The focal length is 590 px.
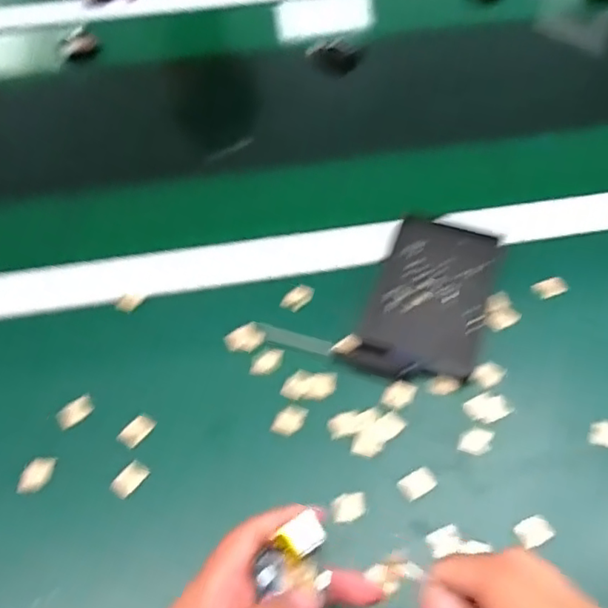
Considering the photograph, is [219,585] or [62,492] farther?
[62,492]

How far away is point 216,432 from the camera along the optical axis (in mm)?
431

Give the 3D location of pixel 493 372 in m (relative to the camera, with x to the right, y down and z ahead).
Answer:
(0.143, 0.052, 0.450)

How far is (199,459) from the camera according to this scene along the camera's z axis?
0.421 m

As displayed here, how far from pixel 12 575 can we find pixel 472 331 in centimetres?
36.0

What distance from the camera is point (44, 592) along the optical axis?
375 mm

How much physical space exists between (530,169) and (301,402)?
36.5 cm

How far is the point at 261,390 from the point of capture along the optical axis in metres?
0.450

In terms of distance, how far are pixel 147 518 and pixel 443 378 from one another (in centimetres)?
23.3

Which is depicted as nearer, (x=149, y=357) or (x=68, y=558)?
(x=68, y=558)

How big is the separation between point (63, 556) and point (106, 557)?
0.027m

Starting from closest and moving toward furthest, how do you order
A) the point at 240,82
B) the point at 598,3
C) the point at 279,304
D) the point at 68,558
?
the point at 68,558 → the point at 279,304 → the point at 598,3 → the point at 240,82

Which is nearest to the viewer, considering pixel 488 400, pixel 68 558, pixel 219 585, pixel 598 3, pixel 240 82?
pixel 219 585

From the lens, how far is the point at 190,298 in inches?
19.48

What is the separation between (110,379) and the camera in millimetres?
454

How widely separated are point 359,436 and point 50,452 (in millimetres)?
221

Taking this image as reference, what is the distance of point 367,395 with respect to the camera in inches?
17.38

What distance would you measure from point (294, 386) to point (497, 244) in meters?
0.207

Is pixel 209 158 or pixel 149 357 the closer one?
pixel 149 357

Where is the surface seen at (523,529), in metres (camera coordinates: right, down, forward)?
(0.144, 0.147, 0.391)

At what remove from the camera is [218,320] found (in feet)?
1.581

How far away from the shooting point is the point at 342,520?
397 millimetres

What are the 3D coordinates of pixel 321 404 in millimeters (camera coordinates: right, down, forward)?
(13, 75, 442)
